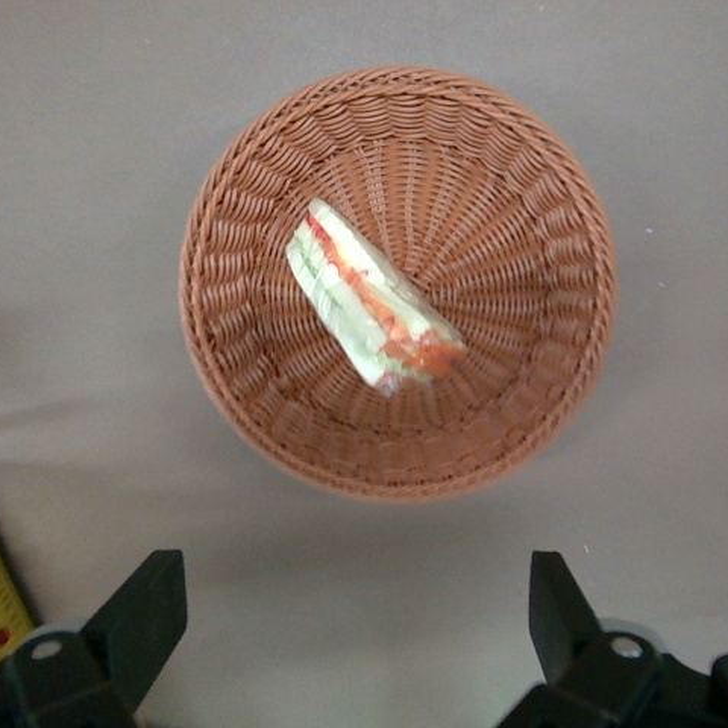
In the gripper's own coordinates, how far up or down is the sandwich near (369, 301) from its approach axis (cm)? You'd move 6.3 cm up.
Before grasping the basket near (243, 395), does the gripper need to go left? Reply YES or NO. YES
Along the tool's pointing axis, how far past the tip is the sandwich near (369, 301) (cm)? That'd be 19.3 cm.
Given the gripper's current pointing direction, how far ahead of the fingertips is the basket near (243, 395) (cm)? Roughly 26.3 cm ahead of the tips.
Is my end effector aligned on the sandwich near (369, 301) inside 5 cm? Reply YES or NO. NO
